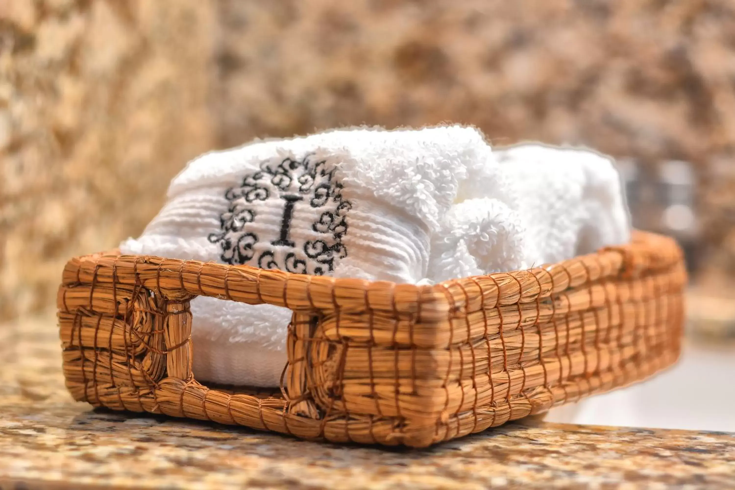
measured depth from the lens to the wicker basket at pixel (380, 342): 0.427 meters
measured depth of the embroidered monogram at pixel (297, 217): 0.475 meters
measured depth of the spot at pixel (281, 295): 0.434 meters
